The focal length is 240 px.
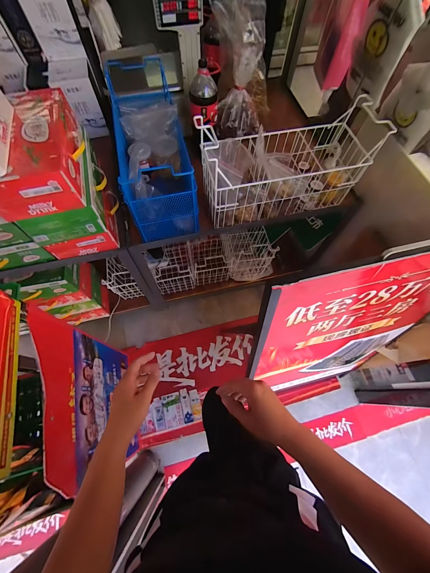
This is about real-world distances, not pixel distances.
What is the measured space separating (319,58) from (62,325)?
1.386 m

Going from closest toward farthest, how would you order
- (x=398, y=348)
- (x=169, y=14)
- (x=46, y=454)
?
(x=46, y=454)
(x=169, y=14)
(x=398, y=348)

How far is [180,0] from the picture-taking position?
681 mm

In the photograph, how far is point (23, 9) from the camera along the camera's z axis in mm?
735

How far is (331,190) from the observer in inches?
32.18

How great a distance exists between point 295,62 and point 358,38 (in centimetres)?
41.1

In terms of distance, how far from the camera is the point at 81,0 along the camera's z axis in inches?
57.50

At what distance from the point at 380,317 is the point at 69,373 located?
2.811ft

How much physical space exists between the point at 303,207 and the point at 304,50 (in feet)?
2.717

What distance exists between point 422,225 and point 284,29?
1.432 m

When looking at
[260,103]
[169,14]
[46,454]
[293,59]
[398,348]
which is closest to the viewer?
[46,454]

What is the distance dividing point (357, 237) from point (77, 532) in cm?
115.7

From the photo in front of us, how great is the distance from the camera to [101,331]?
3.811ft

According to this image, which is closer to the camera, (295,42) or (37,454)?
(37,454)

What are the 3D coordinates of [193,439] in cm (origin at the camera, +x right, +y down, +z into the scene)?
(-10.0, 71.2, 111.5)

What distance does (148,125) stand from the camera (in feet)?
2.735

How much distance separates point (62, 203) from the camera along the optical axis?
0.598 metres

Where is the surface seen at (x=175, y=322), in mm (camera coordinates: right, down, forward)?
(-213, 192, 1296)

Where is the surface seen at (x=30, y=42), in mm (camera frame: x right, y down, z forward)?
(-610, -805, 792)

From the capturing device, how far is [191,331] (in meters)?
1.304

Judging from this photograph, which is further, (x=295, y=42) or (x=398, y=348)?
(x=295, y=42)

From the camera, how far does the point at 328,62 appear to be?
951 millimetres

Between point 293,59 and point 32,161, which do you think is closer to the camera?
point 32,161
